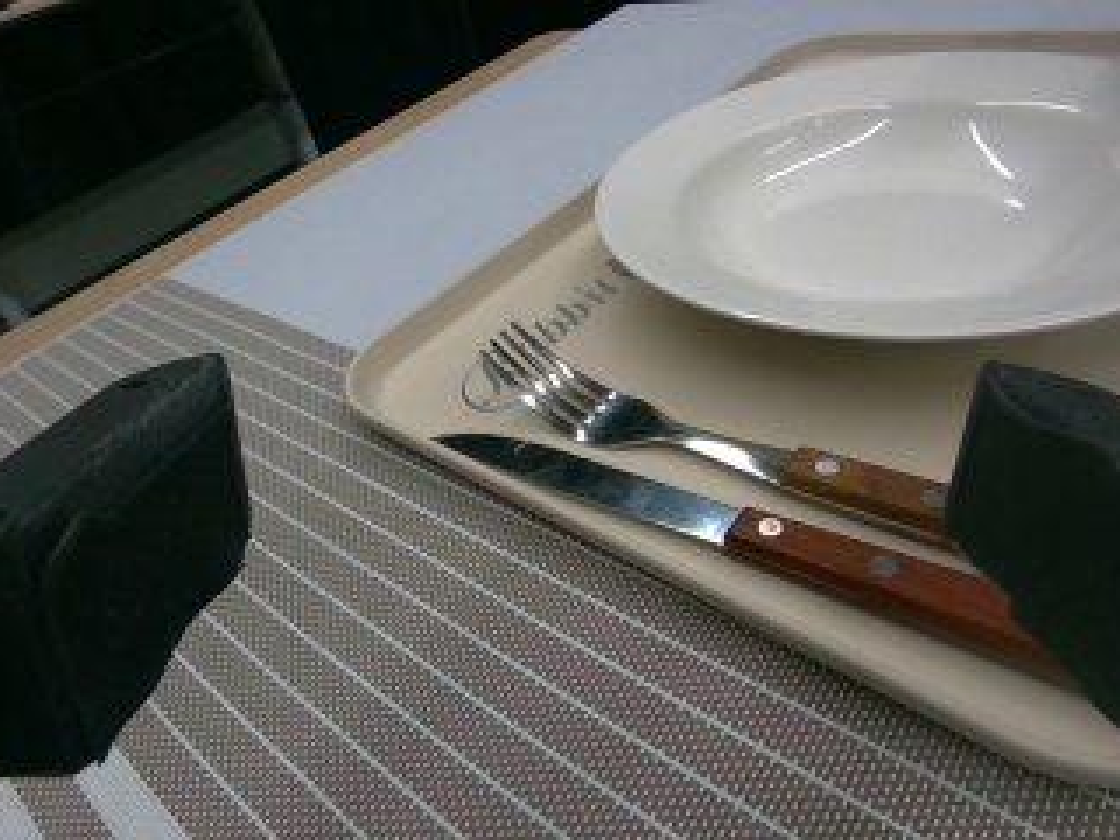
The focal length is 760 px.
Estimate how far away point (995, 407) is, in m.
0.083
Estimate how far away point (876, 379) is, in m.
0.235
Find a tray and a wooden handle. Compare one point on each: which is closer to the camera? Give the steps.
Tray: pixel (869, 400), depth ≈ 22.8 cm
Wooden handle: pixel (936, 600), depth ≈ 16.3 cm
Depths: 16.3 < 22.8
Closer: wooden handle
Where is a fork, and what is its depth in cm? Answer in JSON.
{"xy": [607, 418], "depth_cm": 24.4}
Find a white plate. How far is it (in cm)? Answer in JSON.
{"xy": [925, 197], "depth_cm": 31.2}
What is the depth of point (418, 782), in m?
0.167
